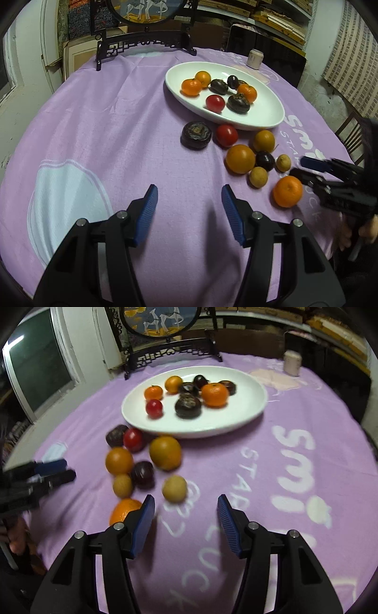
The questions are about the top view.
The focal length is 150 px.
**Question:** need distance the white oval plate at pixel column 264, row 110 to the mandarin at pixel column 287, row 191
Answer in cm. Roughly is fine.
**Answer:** 20

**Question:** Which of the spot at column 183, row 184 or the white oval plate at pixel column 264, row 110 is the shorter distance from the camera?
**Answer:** spot at column 183, row 184

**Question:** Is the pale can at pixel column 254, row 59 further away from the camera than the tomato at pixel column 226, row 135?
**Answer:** yes

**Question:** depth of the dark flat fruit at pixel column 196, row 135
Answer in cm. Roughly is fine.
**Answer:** 18

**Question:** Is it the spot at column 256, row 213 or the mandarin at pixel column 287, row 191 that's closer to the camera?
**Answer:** spot at column 256, row 213

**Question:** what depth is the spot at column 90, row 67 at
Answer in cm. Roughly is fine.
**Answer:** 35

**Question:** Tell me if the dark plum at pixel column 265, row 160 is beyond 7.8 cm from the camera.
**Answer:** yes

